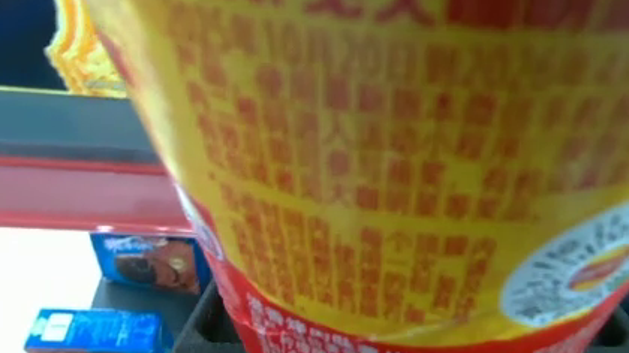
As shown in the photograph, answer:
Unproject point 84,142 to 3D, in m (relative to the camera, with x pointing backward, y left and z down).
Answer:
(-0.256, 0.114, -0.016)

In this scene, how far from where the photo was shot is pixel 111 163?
0.829ft

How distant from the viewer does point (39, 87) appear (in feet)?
0.91

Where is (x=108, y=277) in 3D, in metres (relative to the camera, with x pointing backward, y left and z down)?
(-0.636, 0.261, 0.130)

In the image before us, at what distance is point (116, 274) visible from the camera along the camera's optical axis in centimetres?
63.2

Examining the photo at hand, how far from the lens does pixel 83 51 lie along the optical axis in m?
0.26

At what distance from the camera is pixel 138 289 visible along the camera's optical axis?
2.077 ft

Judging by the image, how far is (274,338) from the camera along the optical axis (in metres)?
0.06

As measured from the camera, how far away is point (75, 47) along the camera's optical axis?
25.7 cm

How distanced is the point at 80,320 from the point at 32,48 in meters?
0.34

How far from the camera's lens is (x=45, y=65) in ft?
0.88

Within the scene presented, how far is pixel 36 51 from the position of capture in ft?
0.86

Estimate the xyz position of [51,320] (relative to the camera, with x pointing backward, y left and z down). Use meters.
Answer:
(-0.505, 0.266, 0.147)
